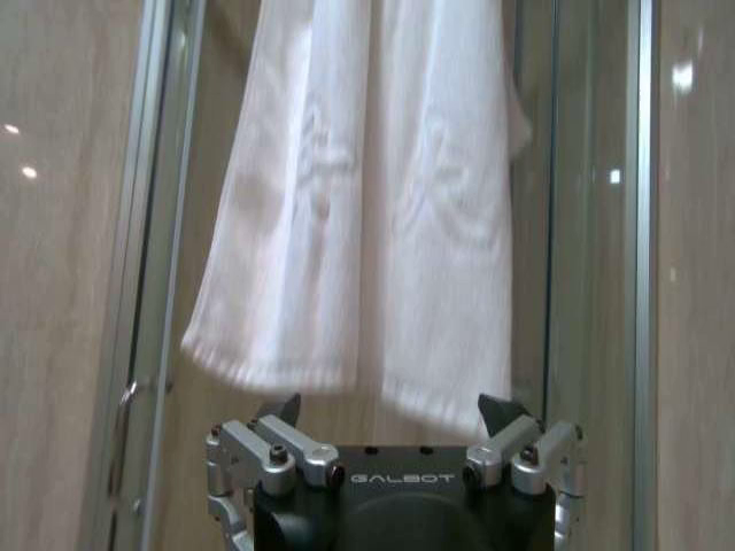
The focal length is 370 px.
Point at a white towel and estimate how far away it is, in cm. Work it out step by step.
Position in the image: (356, 207)
Opposite edges: (229, 161), (511, 226)
Apparent size = √((511 − 229)² + (226 − 161)²) = 289 px
Real size ≈ 26.9 cm
Distance = focal length × real size ÷ apparent size = 370 × 26.9 ÷ 289 = 34.4 cm
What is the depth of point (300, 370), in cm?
32.7
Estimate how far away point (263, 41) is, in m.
0.384
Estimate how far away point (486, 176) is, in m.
0.319
